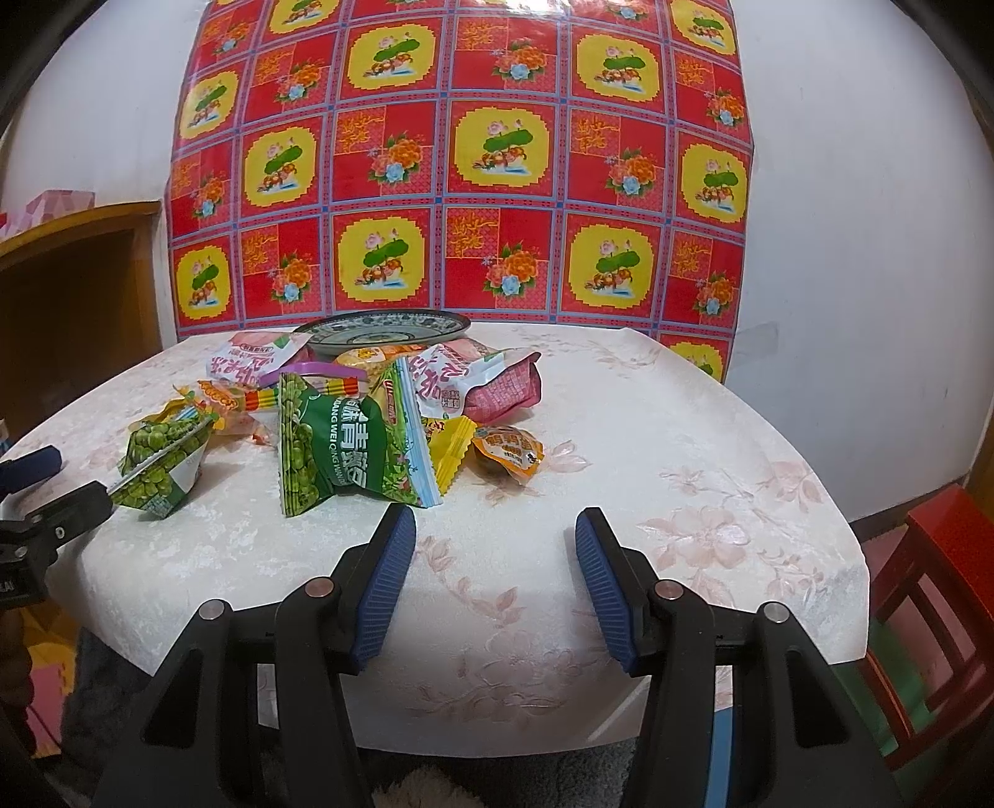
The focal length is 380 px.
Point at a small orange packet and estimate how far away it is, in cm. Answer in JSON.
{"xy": [507, 451], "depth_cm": 15.4}
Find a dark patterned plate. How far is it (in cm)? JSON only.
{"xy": [386, 327], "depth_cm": 39.9}
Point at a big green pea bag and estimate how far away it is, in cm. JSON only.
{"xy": [336, 454], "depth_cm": 12.6}
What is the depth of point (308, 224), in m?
0.40
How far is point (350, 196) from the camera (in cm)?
39.3
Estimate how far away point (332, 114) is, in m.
0.34
